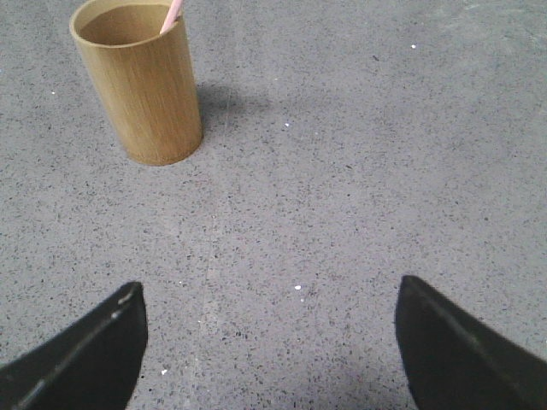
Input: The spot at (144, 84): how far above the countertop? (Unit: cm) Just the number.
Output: 9.8
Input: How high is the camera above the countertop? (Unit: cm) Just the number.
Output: 30.5
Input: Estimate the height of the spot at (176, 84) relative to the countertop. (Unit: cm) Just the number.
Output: 8.9
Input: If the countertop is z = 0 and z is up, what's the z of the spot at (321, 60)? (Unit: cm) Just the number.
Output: 0.0
